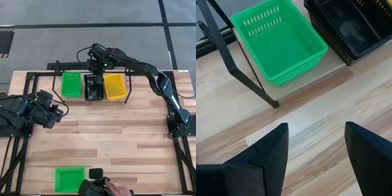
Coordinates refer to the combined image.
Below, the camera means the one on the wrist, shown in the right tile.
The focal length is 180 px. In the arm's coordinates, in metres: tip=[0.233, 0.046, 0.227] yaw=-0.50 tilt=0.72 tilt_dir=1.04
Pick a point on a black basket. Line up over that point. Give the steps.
Black basket: pixel (358, 22)
Spot straight below the gripper: (302, 156)
Error right in the image ≈ 0.117 m
Error up in the image ≈ 0.266 m
Image right, in the arm's axes = (cos(yaw), sin(yaw)) = (cos(-0.50), sin(-0.50)) = (0.878, -0.479)
Image up, in the arm's axes = (-sin(yaw), cos(yaw)) = (0.479, 0.878)
Move = error right · image right + error up · image up = 0.117 · (0.878, -0.479) + 0.266 · (0.479, 0.878) = (0.230, 0.178) m
New position = tip + move = (0.233, 0.046) + (0.230, 0.178) = (0.463, 0.224) m
Length of the move = √(0.230² + 0.178²) = 0.291 m
Lined up already (within 0.02 m)? 0.291 ≥ 0.02, so no
